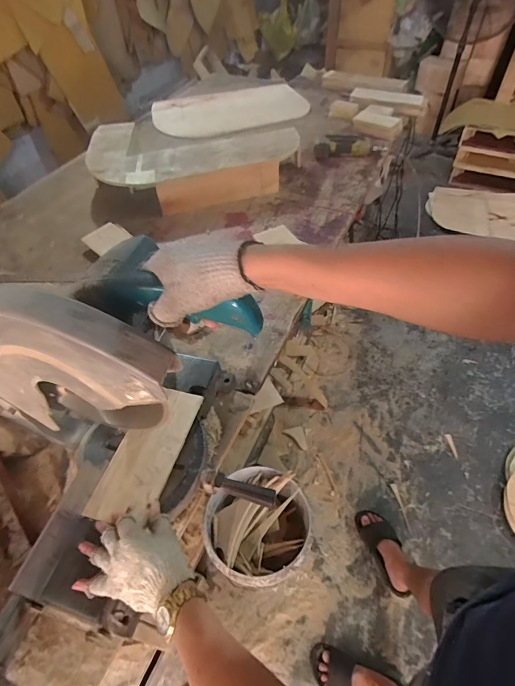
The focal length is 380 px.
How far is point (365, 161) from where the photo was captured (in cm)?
131.1

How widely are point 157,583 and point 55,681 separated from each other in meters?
0.20

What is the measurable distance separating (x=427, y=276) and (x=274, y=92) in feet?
5.46

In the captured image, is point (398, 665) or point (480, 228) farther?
point (480, 228)

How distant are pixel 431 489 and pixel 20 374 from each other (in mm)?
1318

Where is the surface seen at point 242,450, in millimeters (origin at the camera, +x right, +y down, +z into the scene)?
(-51, 360, 1271)

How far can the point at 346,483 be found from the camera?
4.436 ft

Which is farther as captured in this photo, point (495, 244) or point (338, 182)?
point (338, 182)

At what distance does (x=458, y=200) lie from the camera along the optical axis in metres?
2.18

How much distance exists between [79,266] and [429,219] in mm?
1981

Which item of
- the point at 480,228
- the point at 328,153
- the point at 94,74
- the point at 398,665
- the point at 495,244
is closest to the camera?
the point at 495,244

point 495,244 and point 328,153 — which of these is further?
point 328,153

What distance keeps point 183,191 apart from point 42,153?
1.22m

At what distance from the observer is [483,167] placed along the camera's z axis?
6.919 feet

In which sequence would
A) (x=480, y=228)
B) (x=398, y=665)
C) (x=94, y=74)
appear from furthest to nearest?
(x=480, y=228) → (x=94, y=74) → (x=398, y=665)

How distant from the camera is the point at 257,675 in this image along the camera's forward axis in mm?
358

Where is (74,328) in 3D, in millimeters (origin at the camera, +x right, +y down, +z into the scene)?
(-174, -14, 361)

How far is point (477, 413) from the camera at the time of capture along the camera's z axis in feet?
4.78

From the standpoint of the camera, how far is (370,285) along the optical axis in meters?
0.33

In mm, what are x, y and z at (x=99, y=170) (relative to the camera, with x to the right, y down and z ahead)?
(-469, -512, 1131)

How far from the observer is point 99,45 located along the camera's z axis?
201.4 cm

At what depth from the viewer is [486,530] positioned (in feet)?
3.99

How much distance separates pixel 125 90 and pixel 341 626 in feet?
9.20
